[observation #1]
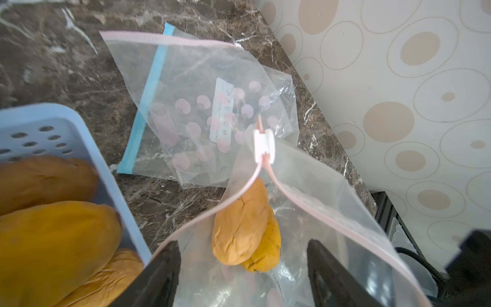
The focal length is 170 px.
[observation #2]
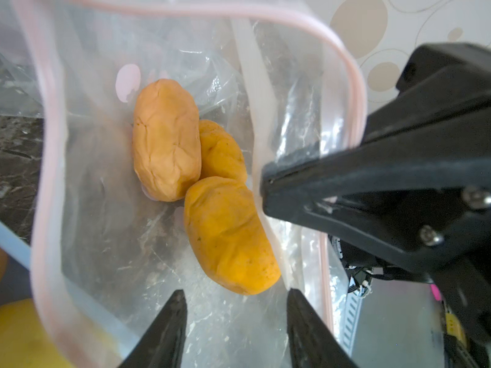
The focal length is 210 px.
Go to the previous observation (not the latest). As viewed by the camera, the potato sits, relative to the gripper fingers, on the left.
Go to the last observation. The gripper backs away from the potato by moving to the right.
